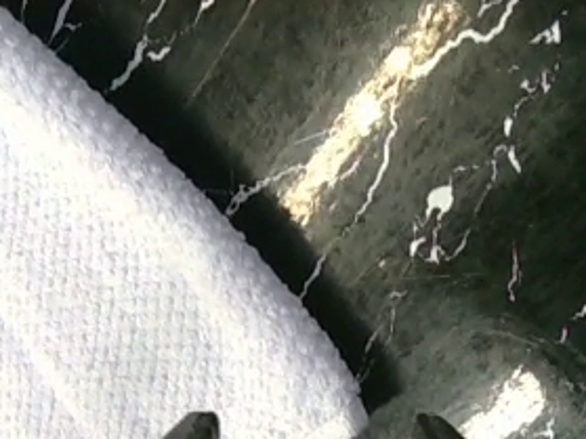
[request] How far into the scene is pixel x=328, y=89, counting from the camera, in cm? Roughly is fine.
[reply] 20
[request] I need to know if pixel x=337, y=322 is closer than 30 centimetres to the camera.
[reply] yes
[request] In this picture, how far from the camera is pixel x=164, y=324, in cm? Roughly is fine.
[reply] 23
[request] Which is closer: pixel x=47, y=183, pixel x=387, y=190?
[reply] pixel x=387, y=190
